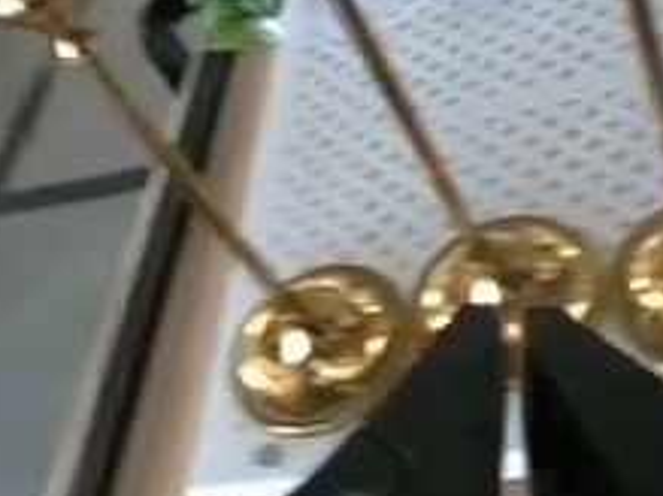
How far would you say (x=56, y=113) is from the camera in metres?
2.58

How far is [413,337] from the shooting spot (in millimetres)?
332

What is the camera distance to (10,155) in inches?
100.35

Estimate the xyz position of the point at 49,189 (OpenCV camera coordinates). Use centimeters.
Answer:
(-65.9, -14.2, 237.8)

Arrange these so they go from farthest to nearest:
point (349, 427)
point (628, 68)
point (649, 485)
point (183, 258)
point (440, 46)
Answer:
point (183, 258), point (440, 46), point (628, 68), point (349, 427), point (649, 485)

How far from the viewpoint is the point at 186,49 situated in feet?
2.62

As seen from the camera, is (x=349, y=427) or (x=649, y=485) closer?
(x=649, y=485)

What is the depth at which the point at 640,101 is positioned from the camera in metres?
0.36

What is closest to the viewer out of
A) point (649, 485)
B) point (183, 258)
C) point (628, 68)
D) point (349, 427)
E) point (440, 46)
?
point (649, 485)

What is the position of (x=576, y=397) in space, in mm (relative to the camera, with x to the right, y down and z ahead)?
(21, 12, 81)

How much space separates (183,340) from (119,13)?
84.65 inches

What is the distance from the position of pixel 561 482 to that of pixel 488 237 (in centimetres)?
26.0

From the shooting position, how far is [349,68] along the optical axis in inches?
17.39

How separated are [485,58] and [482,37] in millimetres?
14

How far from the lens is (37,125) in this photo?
2.57m

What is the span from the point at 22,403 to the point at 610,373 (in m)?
2.01

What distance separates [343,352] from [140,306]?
31.3cm

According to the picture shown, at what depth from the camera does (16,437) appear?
1.93m

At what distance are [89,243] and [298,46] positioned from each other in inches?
70.90

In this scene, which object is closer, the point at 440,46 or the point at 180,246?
the point at 440,46

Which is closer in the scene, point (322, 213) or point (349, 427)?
point (349, 427)

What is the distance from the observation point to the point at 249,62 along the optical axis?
0.74 m

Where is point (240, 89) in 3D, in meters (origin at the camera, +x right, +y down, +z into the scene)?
(-0.065, -0.117, 0.724)
